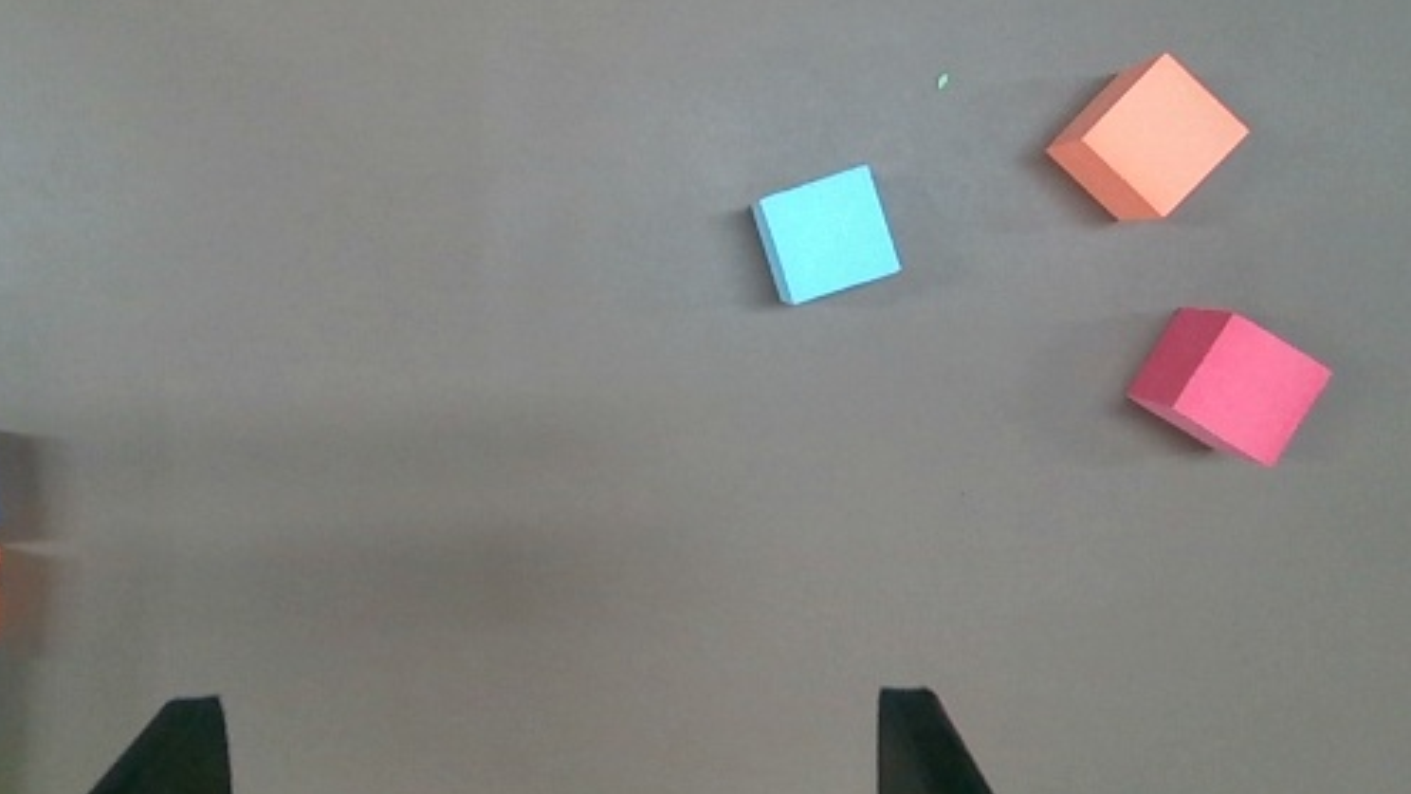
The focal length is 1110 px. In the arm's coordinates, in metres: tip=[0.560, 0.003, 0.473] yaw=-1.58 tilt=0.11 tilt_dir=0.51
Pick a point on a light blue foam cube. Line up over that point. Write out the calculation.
Light blue foam cube: at (826, 234)
Where the gripper would land: (645, 395)
Gap right in the picture ≈ 0.096 m
Gap up in the picture ≈ 0.088 m
Picture right, in the arm's axes = (cos(yaw), sin(yaw)) = (cos(-1.58), sin(-1.58)) = (-0.009, -1.000)
Picture up, in the arm's axes = (-sin(yaw), cos(yaw)) = (1.000, -0.009)
Move = gap right * picture right + gap up * picture up = 0.096 * (-0.009, -1.000) + 0.088 * (1.000, -0.009) = (0.087, -0.097) m
Target = tip + move = (0.560, 0.003) + (0.087, -0.097) = (0.647, -0.094) m
Distance to move = sqrt(0.087^2 + (-0.097)^2) = 0.130 m
Lined up before the move (within 0.02 m)? 0.130 >= 0.02, so no
